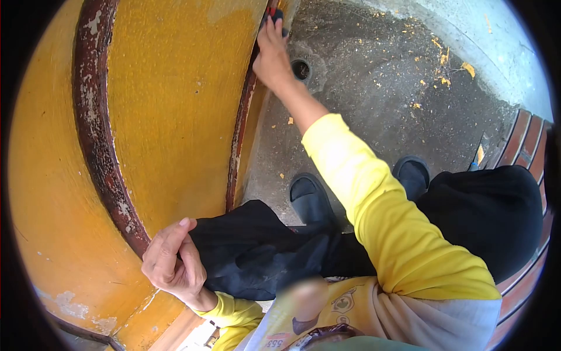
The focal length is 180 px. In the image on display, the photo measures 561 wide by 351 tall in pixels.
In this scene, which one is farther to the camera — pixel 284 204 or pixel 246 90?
pixel 284 204

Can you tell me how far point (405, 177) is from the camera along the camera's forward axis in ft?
1.20

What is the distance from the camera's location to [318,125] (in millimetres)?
276

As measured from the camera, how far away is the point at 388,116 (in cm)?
35.9

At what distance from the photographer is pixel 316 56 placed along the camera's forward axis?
0.36 m

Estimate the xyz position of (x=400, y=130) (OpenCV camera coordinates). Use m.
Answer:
(0.281, -0.094, 0.359)

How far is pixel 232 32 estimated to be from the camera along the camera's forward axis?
0.703 feet

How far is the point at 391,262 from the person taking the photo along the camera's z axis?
15.0 centimetres

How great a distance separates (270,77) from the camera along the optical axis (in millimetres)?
286

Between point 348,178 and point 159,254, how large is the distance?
0.27 meters

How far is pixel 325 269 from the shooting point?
12.37 inches

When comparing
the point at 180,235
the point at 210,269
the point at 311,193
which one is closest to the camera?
the point at 180,235

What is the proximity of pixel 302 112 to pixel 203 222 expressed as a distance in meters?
0.27

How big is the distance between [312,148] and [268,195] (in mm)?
351

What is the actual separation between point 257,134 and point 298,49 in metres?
0.26

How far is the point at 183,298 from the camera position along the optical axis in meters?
0.17

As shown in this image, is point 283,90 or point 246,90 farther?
point 246,90

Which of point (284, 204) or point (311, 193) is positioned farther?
point (284, 204)

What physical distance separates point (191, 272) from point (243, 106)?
0.35 m

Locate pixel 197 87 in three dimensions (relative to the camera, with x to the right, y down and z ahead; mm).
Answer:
(-128, -121, 225)

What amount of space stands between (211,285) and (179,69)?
323 mm

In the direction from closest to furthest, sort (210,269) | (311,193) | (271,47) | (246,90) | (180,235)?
(180,235)
(210,269)
(271,47)
(246,90)
(311,193)

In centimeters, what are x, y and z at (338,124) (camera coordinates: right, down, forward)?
(8.6, -7.1, 26.8)
